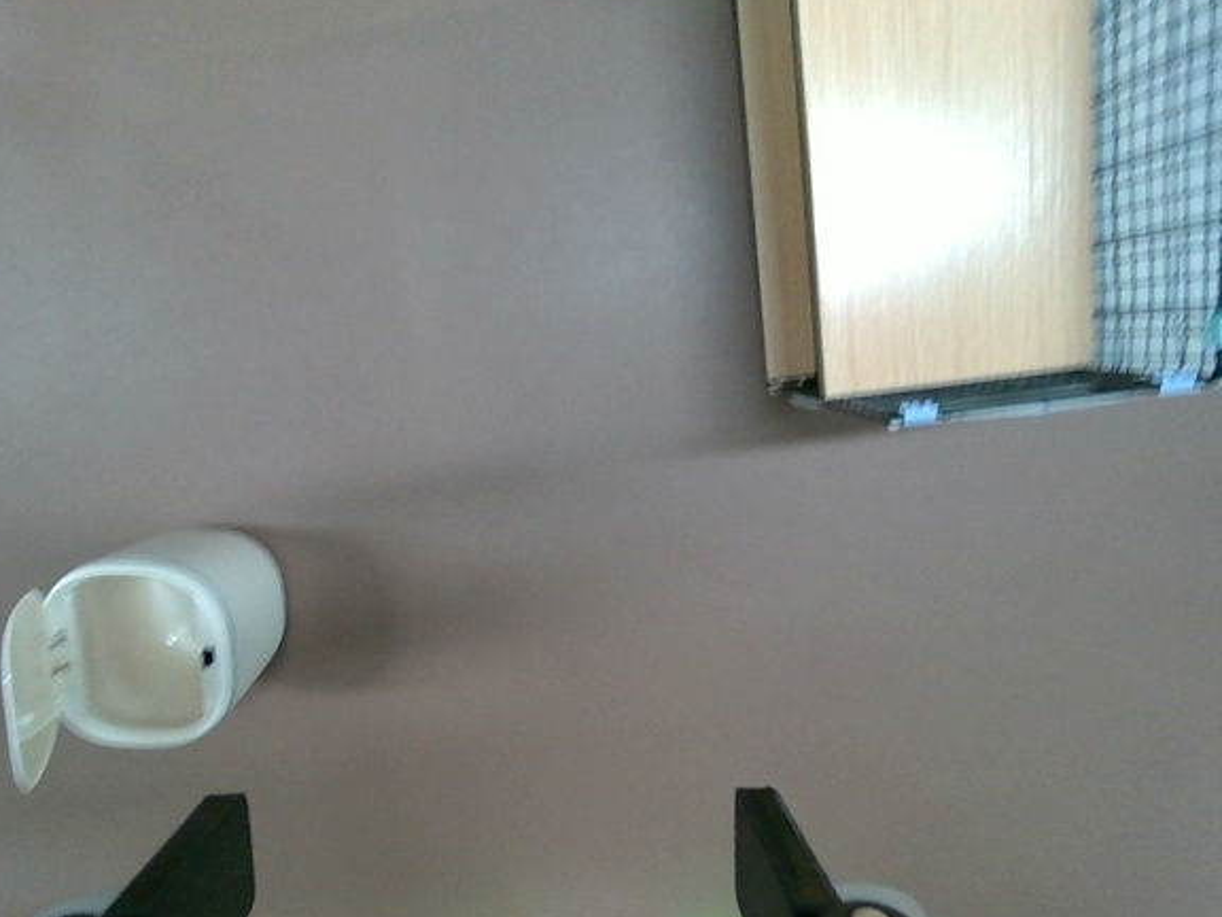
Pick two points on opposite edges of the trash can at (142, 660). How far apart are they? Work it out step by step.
Actual size ≈ 14.2 cm
Edges: (111, 555), (168, 746)
Apparent size = √((168 - 111)² + (746 - 555)²) = 199 px
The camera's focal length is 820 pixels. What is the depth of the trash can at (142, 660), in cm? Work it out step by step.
Distance from the camera = focal length · actual size / apparent size = 820 · 14.2 / 199 = 58.5 cm
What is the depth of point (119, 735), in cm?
57.5
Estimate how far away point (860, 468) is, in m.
0.65
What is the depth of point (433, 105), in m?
0.61
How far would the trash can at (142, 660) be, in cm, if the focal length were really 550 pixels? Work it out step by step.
Distance from the camera = focal length · actual size / apparent size = 550 · 14.2 / 199 = 39.2 cm
